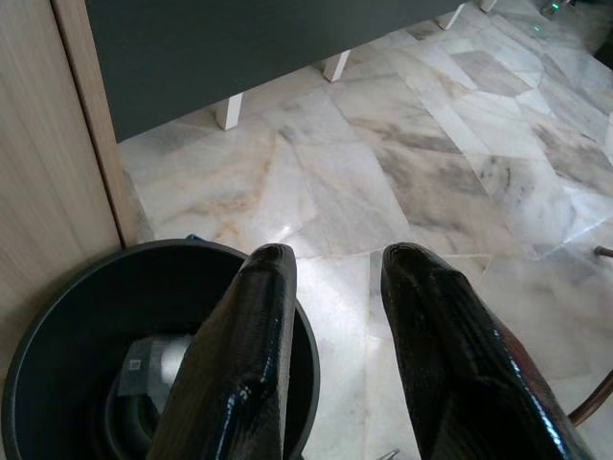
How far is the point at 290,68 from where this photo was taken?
2.570 feet

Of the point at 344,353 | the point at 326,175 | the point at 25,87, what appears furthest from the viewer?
the point at 326,175

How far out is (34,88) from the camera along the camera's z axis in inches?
10.00

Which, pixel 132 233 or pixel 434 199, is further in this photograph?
pixel 434 199

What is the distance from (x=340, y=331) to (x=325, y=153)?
1.562ft

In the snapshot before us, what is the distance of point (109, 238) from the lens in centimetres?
44.0

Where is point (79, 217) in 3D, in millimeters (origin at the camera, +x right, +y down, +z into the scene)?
(-226, -12, 380)

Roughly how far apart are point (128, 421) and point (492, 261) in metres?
0.875

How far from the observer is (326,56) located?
0.840 metres

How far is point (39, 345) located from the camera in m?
0.381

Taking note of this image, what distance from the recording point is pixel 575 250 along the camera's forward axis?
1102 millimetres

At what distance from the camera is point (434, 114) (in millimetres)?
1253

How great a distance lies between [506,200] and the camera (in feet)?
3.716

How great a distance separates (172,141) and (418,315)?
940 millimetres

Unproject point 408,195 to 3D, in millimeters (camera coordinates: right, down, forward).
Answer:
(264, -89, 1031)

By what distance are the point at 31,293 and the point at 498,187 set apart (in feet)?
3.785

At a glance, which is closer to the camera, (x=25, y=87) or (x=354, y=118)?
(x=25, y=87)

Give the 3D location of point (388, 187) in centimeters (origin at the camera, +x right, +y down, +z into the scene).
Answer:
(21.0, -11.2, 102.7)

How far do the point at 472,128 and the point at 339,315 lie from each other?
842mm

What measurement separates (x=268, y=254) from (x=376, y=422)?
0.716 m

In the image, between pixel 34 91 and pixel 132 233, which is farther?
pixel 132 233

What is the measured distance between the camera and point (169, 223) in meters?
0.815

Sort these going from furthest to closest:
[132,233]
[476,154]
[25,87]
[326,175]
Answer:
[476,154] → [326,175] → [132,233] → [25,87]
